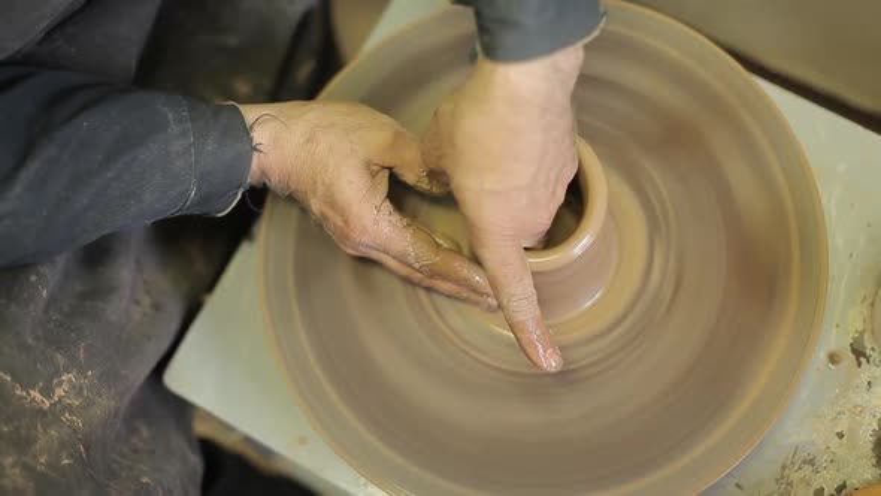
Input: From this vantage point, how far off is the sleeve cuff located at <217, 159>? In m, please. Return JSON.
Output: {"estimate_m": 0.901}
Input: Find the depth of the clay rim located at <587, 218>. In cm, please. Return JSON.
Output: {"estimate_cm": 84.7}
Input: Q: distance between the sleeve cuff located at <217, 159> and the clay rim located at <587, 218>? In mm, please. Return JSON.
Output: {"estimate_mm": 267}
